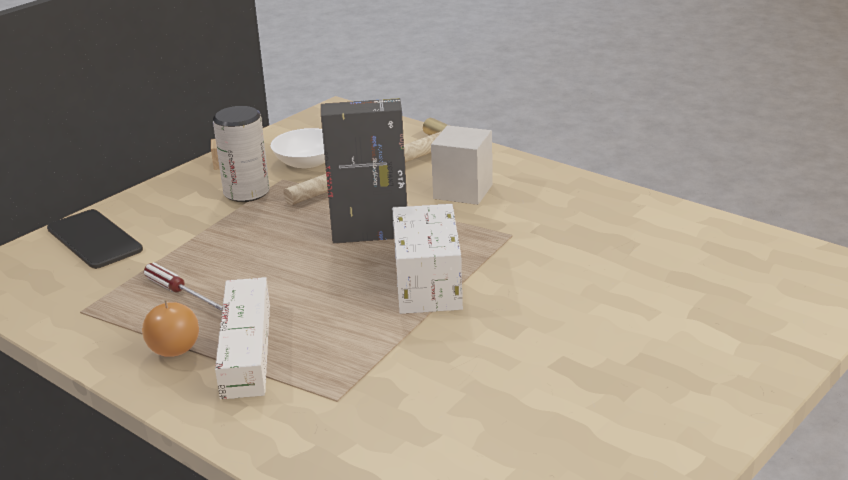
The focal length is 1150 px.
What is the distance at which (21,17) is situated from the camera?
5.526 feet

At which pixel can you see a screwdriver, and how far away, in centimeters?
(173,282), 140.1 centimeters

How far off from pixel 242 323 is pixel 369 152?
0.976 ft

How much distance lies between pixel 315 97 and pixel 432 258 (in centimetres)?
305.0

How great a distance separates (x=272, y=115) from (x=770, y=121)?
5.716ft

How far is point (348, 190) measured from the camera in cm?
146.9

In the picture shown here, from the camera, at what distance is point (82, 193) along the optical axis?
185.7 cm

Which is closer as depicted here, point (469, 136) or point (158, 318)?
point (158, 318)

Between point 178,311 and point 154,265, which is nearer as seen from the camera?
point 178,311

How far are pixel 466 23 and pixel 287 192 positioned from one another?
3492 mm

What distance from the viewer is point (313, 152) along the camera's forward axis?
1.755 meters

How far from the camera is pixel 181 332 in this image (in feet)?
4.144

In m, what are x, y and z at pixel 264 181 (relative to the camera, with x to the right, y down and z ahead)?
(-0.225, -0.082, 1.622)

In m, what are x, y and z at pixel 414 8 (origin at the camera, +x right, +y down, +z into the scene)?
(-0.043, -1.041, 5.173)

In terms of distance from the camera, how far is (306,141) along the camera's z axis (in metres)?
1.764

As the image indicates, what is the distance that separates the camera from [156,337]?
1.260 m

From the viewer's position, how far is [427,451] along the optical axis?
3.716 ft

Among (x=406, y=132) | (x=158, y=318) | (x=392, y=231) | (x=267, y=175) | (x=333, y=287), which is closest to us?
(x=158, y=318)
